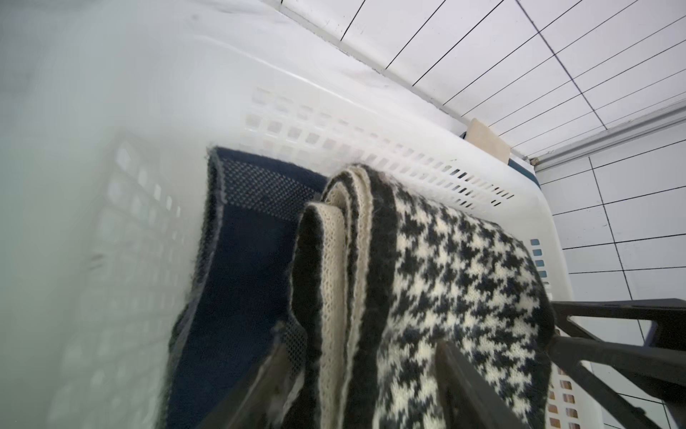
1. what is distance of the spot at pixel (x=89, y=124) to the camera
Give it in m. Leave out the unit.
0.06
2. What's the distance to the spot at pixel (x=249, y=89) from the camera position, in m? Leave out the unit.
0.10
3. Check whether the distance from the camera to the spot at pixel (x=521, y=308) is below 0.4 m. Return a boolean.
True
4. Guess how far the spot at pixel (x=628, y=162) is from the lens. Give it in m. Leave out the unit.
0.48
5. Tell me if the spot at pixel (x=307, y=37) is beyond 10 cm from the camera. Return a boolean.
True
